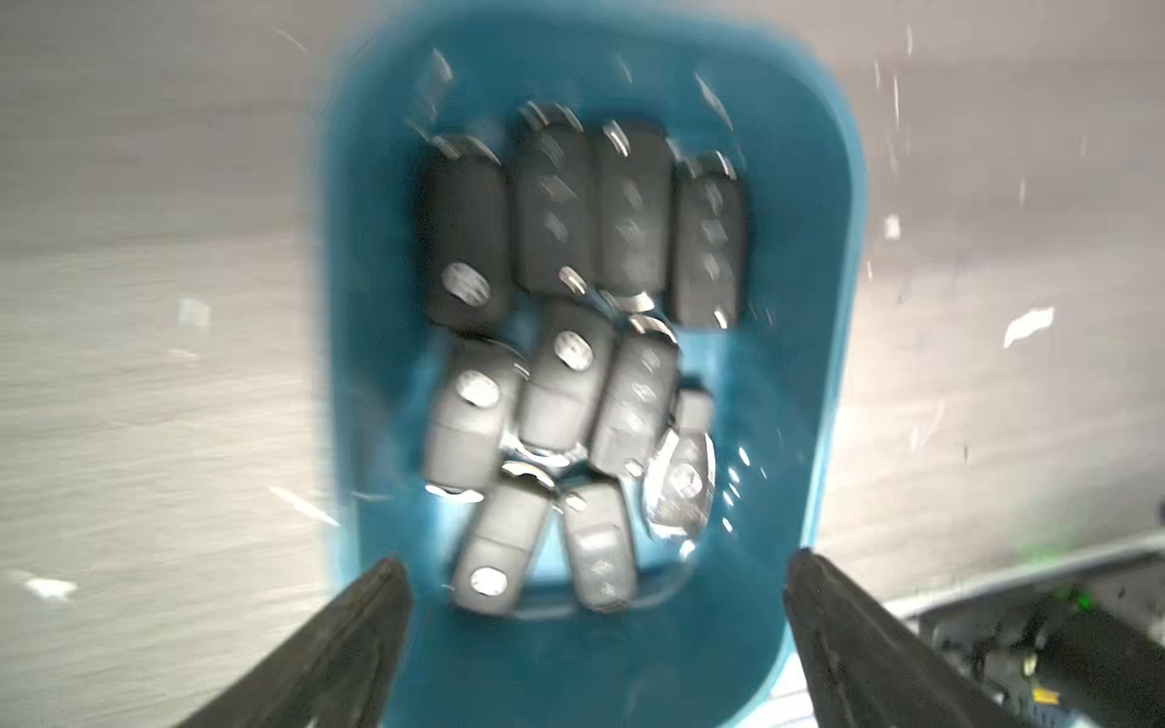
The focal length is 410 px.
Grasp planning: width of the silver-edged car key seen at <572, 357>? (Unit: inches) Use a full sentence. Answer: The width across the silver-edged car key seen at <572, 357> works out to 1.2 inches.
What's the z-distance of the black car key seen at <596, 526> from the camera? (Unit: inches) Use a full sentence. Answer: The z-distance from the camera to the black car key seen at <596, 526> is 7.0 inches.
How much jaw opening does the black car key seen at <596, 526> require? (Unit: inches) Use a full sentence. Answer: The black car key seen at <596, 526> measures 1.1 inches across.
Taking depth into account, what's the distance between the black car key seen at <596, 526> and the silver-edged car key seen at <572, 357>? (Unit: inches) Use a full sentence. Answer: The 3D distance between the black car key seen at <596, 526> and the silver-edged car key seen at <572, 357> comes to 2.8 inches.
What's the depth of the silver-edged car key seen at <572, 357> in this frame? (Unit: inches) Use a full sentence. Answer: From the lens, the silver-edged car key seen at <572, 357> is about 6.6 inches away.
